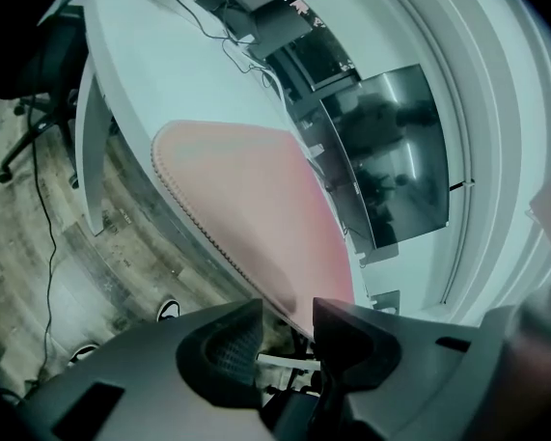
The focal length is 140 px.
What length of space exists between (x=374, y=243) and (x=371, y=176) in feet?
0.994

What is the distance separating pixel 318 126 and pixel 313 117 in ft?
1.042

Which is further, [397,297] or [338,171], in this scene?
[397,297]

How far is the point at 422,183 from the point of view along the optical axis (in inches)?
14.45

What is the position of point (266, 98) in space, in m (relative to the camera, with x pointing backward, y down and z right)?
(-0.324, -0.316, -0.028)

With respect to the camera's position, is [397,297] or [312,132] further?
[397,297]

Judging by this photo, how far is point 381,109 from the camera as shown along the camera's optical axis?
0.311 m

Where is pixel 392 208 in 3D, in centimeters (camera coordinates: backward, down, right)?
(-45.4, -4.9, 43.4)

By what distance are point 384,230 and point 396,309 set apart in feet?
3.537

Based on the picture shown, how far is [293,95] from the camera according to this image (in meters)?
0.710

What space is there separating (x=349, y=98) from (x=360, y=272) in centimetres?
89.6

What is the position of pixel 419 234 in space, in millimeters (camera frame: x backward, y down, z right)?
(-459, 54, 608)

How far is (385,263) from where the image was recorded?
0.755m

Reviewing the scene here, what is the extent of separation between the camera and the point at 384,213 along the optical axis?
0.474m

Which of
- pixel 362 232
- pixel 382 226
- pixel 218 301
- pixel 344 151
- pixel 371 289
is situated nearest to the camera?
pixel 344 151

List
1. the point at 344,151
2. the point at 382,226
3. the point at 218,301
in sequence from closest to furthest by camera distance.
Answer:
1. the point at 344,151
2. the point at 382,226
3. the point at 218,301

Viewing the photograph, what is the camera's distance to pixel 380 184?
0.428m

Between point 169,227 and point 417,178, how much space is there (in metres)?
1.123

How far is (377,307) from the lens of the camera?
0.983 metres

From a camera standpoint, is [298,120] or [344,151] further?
[298,120]

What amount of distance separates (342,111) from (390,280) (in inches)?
42.20

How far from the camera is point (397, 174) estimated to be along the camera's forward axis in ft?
1.278

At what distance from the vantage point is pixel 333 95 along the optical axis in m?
0.337
